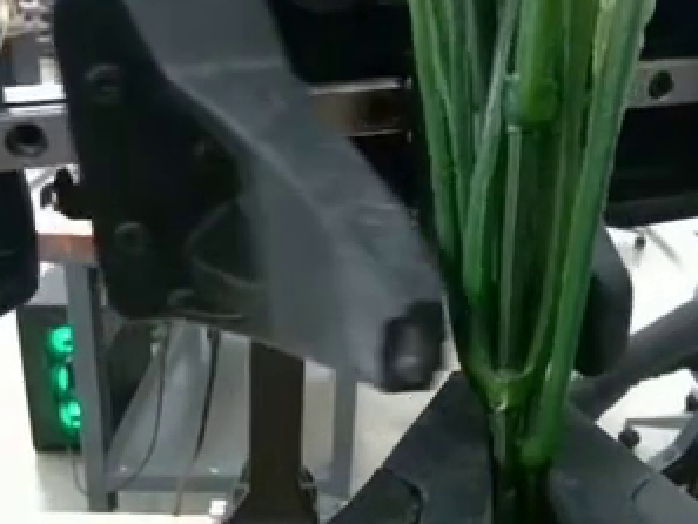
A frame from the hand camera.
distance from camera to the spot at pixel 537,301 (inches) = 3.3
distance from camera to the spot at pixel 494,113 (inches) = 3.4
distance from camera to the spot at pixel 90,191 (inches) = 5.0
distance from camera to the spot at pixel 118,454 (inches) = 77.7
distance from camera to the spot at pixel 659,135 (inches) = 6.6
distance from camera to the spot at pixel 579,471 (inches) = 3.0
